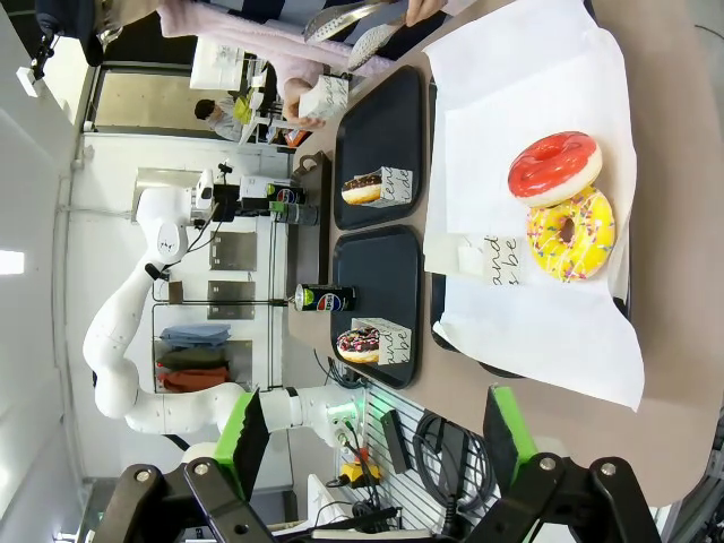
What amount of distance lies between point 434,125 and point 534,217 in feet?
0.935

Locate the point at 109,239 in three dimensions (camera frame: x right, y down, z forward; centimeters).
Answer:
(-251.6, -40.0, 351.4)

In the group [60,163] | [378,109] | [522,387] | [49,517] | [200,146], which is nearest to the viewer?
[522,387]

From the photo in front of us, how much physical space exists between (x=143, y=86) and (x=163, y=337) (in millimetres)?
2647

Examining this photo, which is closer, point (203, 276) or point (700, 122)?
point (700, 122)

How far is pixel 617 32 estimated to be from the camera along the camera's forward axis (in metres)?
0.300

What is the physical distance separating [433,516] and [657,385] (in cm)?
66.9

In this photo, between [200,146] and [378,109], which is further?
[200,146]

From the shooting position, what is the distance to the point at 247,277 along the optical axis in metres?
4.029

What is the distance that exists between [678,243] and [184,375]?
13.358 feet

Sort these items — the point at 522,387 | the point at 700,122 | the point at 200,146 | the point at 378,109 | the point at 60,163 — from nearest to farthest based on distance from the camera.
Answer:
the point at 700,122 < the point at 522,387 < the point at 378,109 < the point at 60,163 < the point at 200,146

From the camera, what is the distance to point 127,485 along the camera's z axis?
80mm

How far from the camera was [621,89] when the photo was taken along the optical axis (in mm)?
285

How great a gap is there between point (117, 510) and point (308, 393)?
1081mm

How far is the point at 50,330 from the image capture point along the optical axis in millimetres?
2967

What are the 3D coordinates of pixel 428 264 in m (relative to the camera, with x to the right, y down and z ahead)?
(0.086, -0.020, 0.534)

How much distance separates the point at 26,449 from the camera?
2.278 metres

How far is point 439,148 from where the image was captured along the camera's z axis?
53.4cm

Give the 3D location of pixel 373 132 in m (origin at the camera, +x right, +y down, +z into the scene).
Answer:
(0.022, -0.286, 0.766)

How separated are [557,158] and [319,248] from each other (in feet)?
2.398

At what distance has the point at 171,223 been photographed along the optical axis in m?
0.824

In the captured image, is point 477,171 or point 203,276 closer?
point 477,171

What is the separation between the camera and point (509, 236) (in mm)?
426
